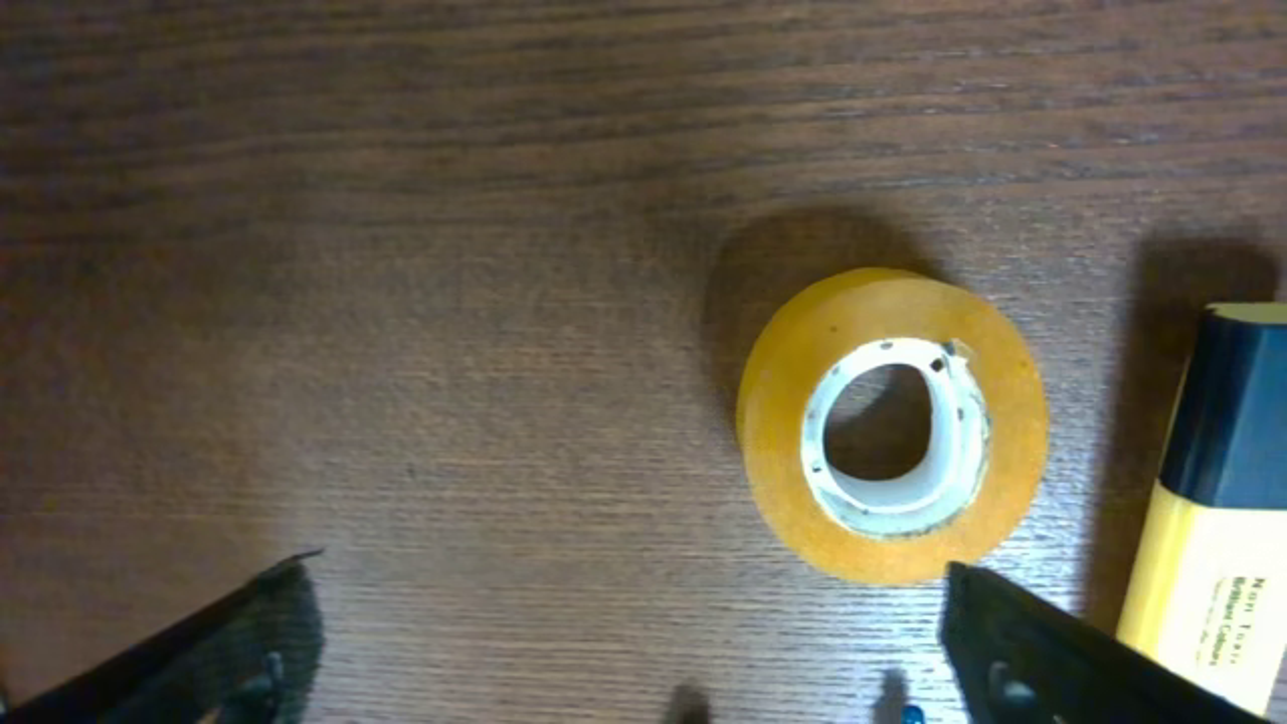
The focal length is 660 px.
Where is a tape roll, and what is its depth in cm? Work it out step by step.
Pixel: (881, 531)
Opposite edges: (891, 270), (891, 582)
Span in pixels = 582 - 270 = 312 px
Real span ≈ 5.8 cm
Distance = focal length * real span / span in pixels = 660 * 5.8 / 312 = 12.3 cm
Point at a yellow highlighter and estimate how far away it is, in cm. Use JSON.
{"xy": [1203, 614], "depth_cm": 12.1}
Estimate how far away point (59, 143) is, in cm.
13.5
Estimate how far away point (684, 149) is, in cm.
12.4
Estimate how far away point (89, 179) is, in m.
0.136
